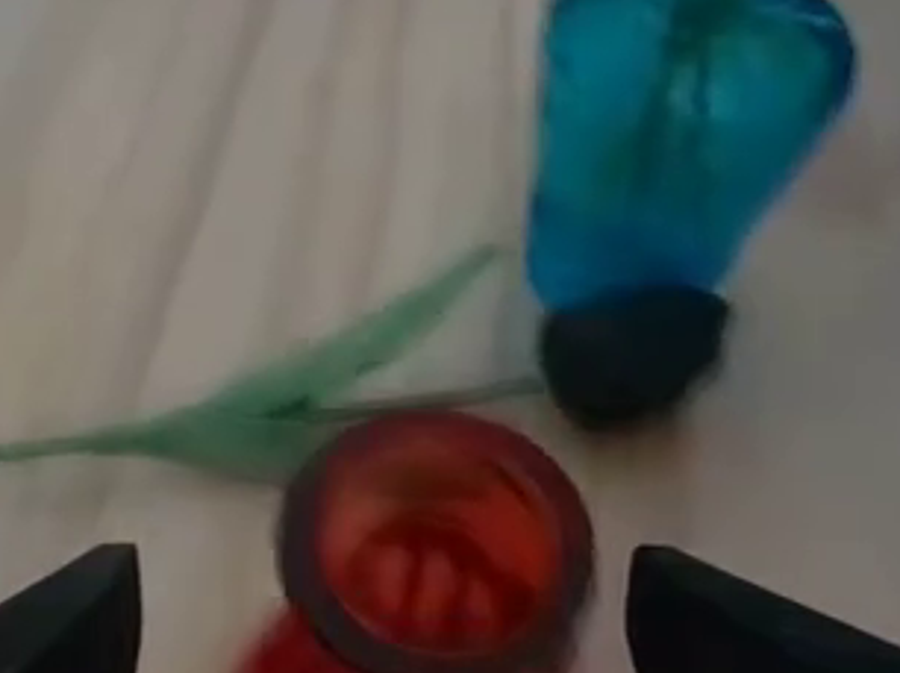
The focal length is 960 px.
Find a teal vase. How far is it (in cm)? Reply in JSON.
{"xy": [698, 69], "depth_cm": 20.5}
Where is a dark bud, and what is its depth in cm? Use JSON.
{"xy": [625, 348], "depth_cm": 23.0}
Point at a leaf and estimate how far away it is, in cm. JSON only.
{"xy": [298, 380], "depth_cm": 23.7}
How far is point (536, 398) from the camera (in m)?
0.251
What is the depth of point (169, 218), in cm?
28.9
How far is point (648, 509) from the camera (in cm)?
23.3
